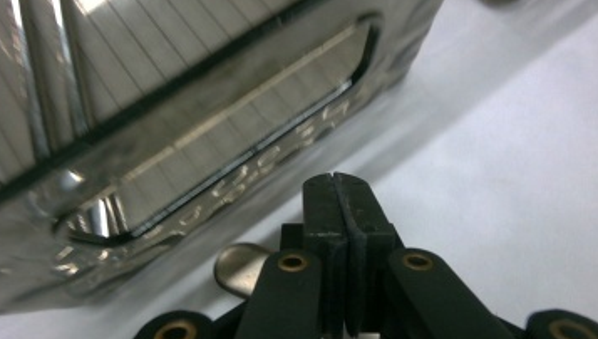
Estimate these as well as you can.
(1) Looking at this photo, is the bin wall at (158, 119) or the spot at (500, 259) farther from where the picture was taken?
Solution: The spot at (500, 259).
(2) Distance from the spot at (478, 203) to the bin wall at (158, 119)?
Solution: 11.1 centimetres.
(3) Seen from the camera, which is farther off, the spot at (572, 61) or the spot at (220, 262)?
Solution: The spot at (572, 61).
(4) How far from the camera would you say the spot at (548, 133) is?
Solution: 13.4 centimetres.
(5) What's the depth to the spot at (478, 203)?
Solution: 12.7 centimetres.
